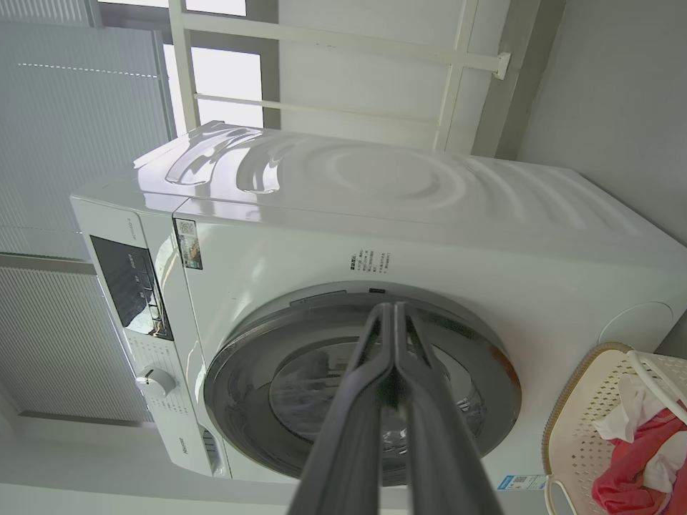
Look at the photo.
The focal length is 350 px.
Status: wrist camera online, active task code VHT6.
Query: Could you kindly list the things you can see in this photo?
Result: I can see a washing machine, a basket with red and white cloth in it, a white railing, window blinds and the gripper's fingers.
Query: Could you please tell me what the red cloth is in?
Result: A cream-coloured basket
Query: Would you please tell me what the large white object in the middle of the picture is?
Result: It is a front-loading washing machine.
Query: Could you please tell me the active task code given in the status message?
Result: The active task code is VHT6.
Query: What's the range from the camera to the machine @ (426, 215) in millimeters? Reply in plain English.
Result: About 446 mm.
